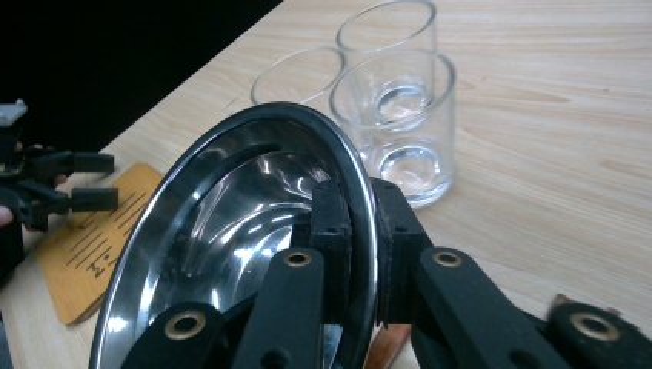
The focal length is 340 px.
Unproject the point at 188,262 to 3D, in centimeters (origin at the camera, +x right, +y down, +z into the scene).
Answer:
(-7.2, 4.1, 17.5)

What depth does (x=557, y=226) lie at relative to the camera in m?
0.195

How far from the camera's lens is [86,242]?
1.079 ft

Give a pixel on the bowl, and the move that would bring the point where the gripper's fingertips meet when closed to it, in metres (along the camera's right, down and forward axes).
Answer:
[231,223], offset (-0.059, 0.015, 0.066)

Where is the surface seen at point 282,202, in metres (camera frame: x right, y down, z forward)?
(-0.022, 0.009, 0.173)

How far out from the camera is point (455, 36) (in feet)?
1.149

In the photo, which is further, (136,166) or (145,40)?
(145,40)

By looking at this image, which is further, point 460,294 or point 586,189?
point 586,189

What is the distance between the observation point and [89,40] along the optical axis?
946 mm

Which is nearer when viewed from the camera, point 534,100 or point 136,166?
point 534,100

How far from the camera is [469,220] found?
0.708 feet

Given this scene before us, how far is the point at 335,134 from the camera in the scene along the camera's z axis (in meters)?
0.108

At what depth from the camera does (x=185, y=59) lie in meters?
1.202

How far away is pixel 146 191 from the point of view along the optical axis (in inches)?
13.67

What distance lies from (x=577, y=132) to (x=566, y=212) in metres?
0.069

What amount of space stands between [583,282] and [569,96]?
0.151m

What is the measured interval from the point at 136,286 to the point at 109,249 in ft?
0.591

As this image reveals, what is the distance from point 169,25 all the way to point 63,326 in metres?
1.131

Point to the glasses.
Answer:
(400, 116)
